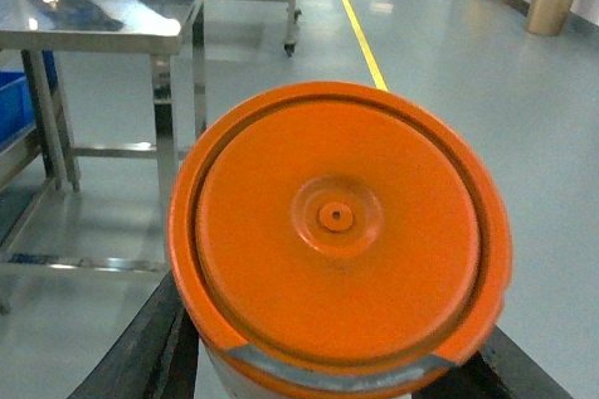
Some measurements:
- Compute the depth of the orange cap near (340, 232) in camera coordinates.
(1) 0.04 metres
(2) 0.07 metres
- 2
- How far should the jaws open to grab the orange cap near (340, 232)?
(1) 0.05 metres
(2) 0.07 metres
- 1
